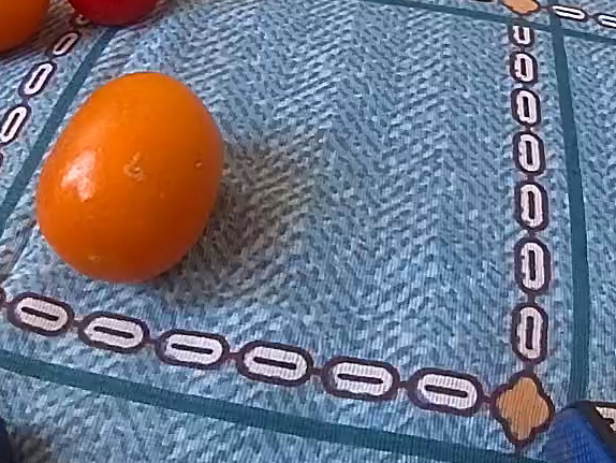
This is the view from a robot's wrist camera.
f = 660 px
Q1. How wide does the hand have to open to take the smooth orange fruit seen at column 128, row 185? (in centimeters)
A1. 3.1cm

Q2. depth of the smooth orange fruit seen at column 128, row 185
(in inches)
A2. 4.3in

